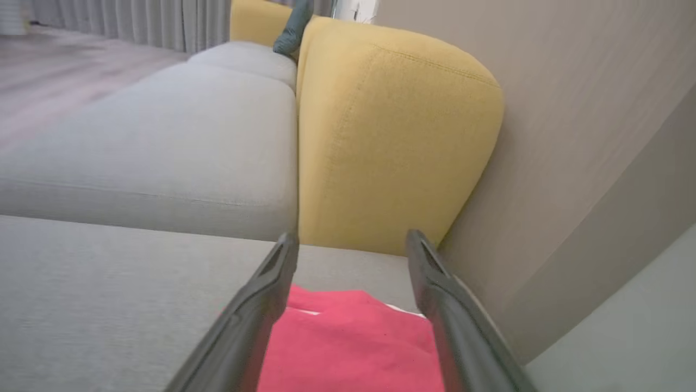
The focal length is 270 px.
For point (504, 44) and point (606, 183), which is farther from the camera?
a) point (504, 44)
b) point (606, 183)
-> a
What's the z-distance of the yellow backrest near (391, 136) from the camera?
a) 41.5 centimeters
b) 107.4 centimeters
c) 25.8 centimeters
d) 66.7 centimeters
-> a
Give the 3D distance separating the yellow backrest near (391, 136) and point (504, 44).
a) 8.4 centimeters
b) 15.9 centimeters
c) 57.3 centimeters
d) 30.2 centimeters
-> d
